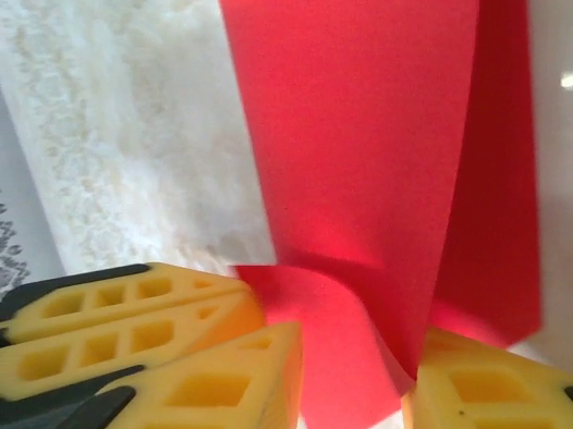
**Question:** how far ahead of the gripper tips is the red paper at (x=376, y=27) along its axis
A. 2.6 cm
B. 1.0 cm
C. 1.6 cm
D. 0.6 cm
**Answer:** A

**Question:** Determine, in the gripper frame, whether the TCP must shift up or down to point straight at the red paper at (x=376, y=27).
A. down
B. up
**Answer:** B

